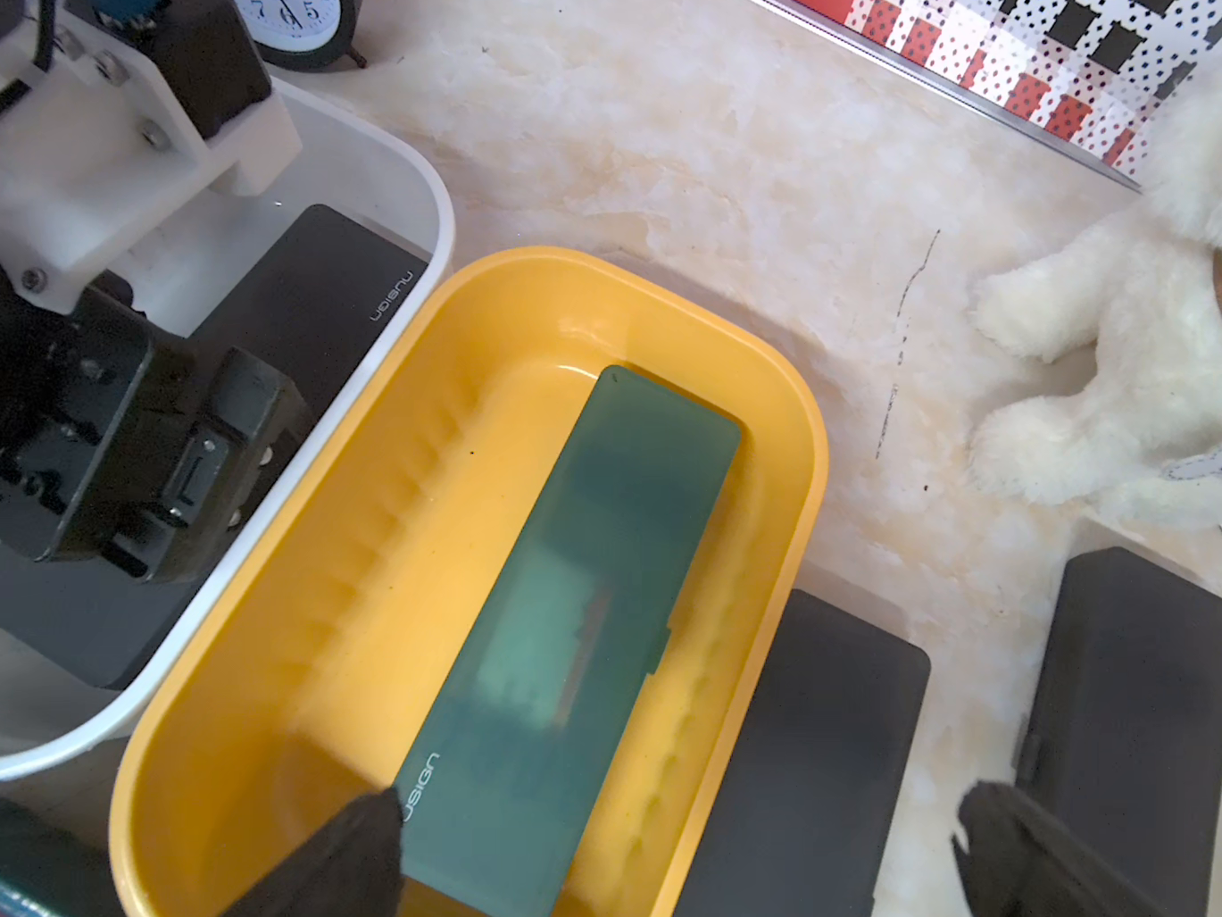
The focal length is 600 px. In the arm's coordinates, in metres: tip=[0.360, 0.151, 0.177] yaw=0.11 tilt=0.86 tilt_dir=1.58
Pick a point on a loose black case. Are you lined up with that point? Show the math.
Loose black case: pixel (798, 805)
Spot straight below the gripper: (631, 792)
Gap right in the image ≈ 0.063 m
Gap up in the image ≈ -0.003 m
Image right, in the arm's axes = (cos(yaw), sin(yaw)) = (cos(0.11), sin(0.11)) = (0.994, 0.110)
Image up, in the arm's axes = (-sin(yaw), cos(yaw)) = (-0.110, 0.994)
Move = gap right · image right + gap up · image up = 0.063 · (0.994, 0.110) + (-0.003) · (-0.110, 0.994) = (0.063, 0.004) m
Goal = tip + move = (0.360, 0.151) + (0.063, 0.004) = (0.423, 0.155) m
Length of the move = √(0.063² + 0.004²) = 0.063 m
Lined up (within 0.02 m)? 0.063 ≥ 0.02, so no
